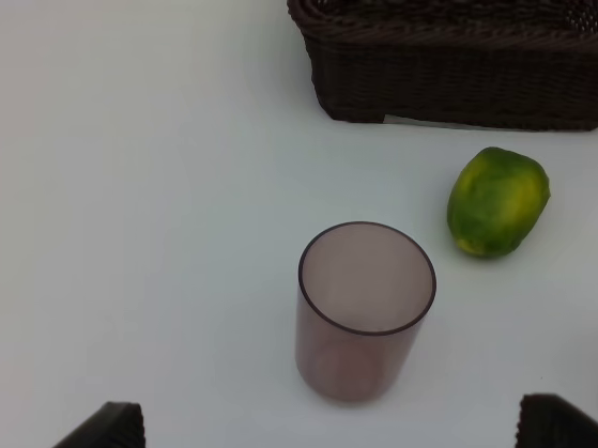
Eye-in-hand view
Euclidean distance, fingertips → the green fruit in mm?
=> 333mm.
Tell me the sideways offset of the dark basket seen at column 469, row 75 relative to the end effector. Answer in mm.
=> Right 115mm.
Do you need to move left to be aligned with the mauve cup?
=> No.
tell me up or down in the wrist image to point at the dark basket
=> Up.
